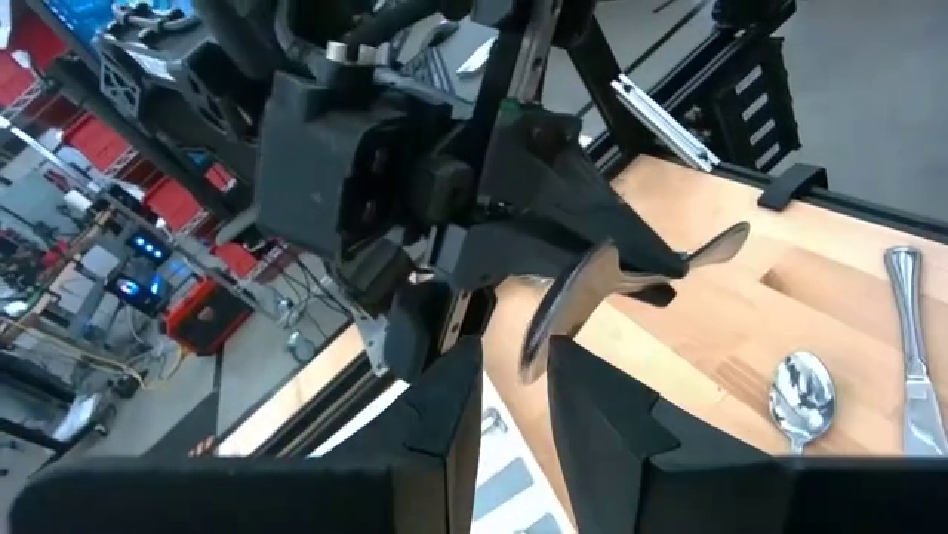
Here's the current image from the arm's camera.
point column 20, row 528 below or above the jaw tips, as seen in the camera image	below
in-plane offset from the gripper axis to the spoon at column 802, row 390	right 20.5 centimeters and down 12.6 centimeters
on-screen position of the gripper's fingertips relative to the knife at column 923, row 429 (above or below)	above
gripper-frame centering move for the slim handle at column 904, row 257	right 30.4 centimeters and down 5.4 centimeters
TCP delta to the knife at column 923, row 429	right 25.7 centimeters, down 13.1 centimeters and forward 14.0 centimeters
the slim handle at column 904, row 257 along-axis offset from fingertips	23.7 centimeters
